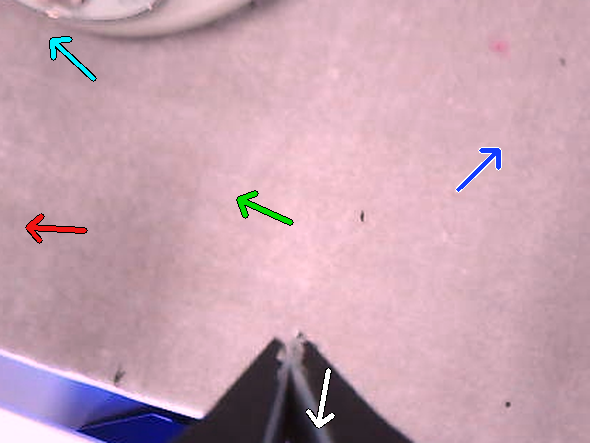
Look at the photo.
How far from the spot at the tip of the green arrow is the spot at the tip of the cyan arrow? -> 18.2 cm.
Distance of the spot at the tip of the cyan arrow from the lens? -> 43.7 cm.
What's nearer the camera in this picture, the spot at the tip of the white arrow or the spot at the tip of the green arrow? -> The spot at the tip of the white arrow.
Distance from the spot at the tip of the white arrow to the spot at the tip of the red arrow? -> 34.5 cm.
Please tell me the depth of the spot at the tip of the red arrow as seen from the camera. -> 39.2 cm.
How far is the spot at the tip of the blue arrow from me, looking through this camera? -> 36.1 cm.
